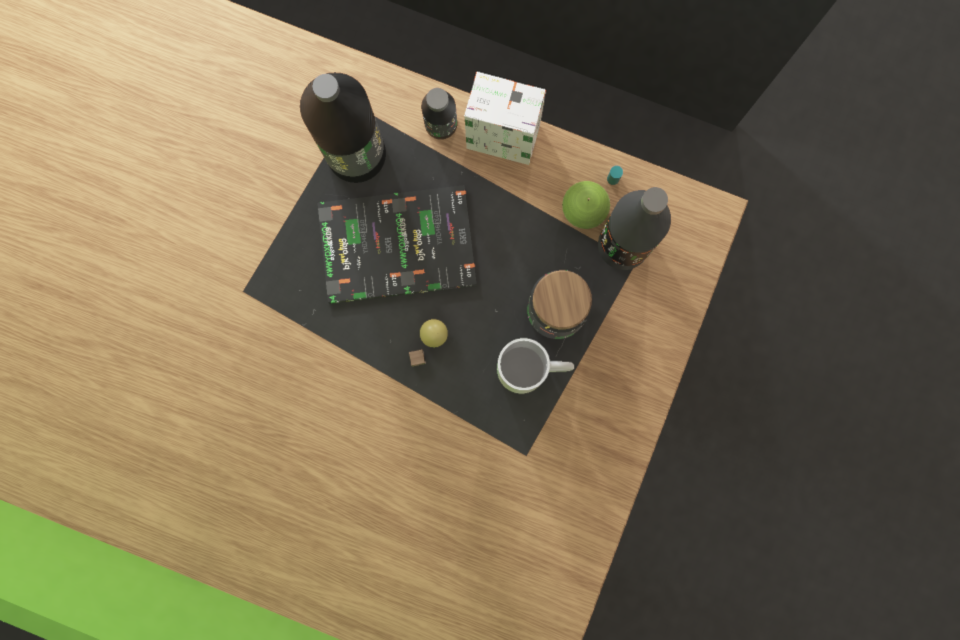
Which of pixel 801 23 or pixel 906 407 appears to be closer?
pixel 801 23

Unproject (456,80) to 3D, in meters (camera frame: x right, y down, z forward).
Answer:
(-0.049, -0.499, 2.273)

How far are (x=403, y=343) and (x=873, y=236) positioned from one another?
114.3 centimetres

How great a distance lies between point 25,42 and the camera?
1633 mm

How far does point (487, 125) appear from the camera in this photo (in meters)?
1.462

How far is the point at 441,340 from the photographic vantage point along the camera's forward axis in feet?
5.078

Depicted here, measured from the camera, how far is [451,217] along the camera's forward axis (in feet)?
5.206

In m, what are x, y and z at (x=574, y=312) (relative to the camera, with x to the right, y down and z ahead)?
(0.126, -0.010, 1.460)

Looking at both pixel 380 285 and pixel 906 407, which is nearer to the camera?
pixel 380 285

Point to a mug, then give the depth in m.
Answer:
(526, 365), 1.571 m

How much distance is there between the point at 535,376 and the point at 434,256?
0.227m

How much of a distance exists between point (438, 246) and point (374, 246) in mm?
93

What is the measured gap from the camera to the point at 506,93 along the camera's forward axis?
4.763ft

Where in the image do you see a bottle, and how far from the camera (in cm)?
(635,228), 137.2 cm

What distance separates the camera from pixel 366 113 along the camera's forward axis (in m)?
1.375

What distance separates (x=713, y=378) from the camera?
2.202m

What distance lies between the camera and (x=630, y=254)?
1.459 m

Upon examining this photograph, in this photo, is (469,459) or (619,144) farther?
(619,144)

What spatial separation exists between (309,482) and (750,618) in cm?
104.0
